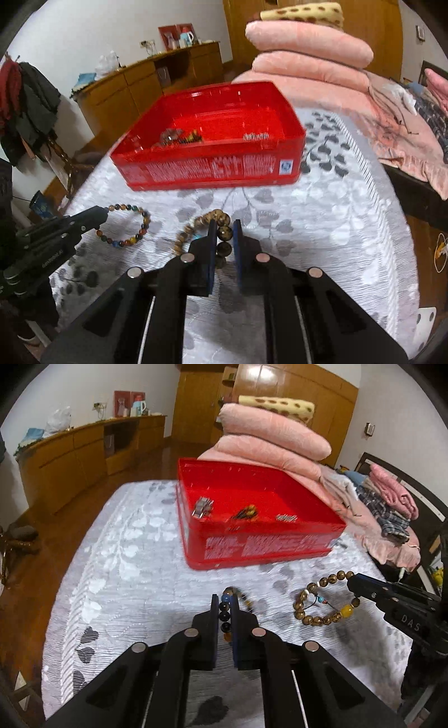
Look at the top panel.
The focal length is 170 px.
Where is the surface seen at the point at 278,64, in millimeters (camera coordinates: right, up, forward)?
(263, 585, 663)

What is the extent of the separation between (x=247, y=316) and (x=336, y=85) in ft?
3.01

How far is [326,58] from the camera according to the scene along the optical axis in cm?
53.9

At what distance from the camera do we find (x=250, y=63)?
3.08 meters

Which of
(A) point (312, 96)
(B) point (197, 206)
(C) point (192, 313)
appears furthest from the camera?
(A) point (312, 96)

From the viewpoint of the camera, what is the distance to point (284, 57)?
62.6cm

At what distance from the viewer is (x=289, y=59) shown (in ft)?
2.04

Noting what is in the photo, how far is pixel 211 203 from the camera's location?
0.20 metres

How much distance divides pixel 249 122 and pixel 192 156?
7.33 inches

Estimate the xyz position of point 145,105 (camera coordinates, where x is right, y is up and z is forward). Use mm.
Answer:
(-804, 790, 1469)

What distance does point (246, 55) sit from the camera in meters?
2.95

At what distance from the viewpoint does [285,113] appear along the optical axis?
0.786 ft

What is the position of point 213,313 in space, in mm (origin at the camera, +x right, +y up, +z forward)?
(-10, -114, 119)

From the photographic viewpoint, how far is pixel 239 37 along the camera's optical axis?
268.5 cm

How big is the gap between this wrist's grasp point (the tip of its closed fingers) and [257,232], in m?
0.05

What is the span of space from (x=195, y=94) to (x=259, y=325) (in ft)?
1.31

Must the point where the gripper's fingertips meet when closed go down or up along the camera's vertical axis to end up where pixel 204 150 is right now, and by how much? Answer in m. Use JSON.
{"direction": "up", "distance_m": 0.070}

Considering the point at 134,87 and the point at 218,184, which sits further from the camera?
the point at 134,87

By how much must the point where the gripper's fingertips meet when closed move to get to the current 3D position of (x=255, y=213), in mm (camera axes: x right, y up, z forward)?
(33, 3, 56)

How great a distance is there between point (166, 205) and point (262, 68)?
2.796ft

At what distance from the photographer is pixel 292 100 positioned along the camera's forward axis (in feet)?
1.94

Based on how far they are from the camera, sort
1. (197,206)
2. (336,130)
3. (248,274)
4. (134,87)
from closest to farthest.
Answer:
(248,274) < (197,206) < (336,130) < (134,87)

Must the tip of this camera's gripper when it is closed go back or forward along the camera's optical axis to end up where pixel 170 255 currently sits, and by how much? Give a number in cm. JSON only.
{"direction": "forward", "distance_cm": 3.4}

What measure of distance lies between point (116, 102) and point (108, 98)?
0.09 meters

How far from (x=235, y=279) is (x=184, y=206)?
0.349 ft

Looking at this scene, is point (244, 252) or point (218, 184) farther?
point (218, 184)

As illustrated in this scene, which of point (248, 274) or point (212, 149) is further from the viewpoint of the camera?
point (212, 149)
